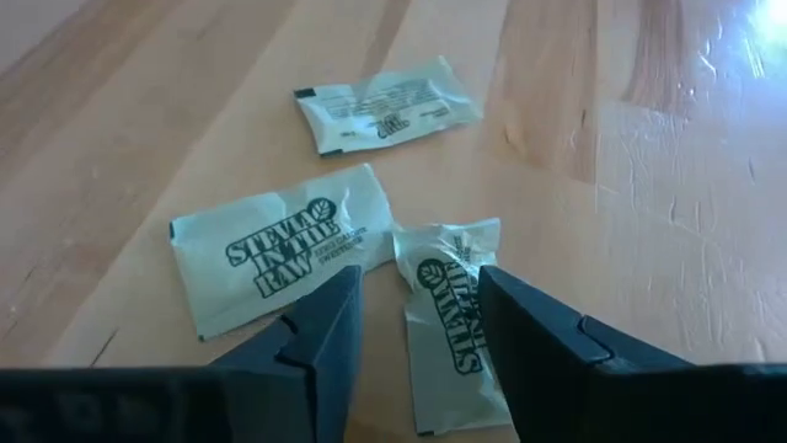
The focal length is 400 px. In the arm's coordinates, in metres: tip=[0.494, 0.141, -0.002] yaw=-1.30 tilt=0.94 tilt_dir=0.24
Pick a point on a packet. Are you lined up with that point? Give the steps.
Packet: at (370, 115)
Where the gripper would land, going straight down: (429, 288)
Gap right in the image ≈ -0.018 m
Gap up in the image ≈ 0.065 m
Image right, in the arm's axes = (cos(yaw), sin(yaw)) = (cos(-1.30), sin(-1.30)) = (0.267, -0.964)
Image up, in the arm's axes = (-sin(yaw), cos(yaw)) = (0.964, 0.267)
Move = gap right × image right + gap up × image up = -0.018 × (0.267, -0.964) + 0.065 × (0.964, 0.267) = (0.058, 0.035) m
Target = tip + move = (0.494, 0.141) + (0.058, 0.035) = (0.552, 0.176) m
Length of the move = √(0.058² + 0.035²) = 0.068 m
Lined up (within 0.02 m)? 0.068 ≥ 0.02, so no
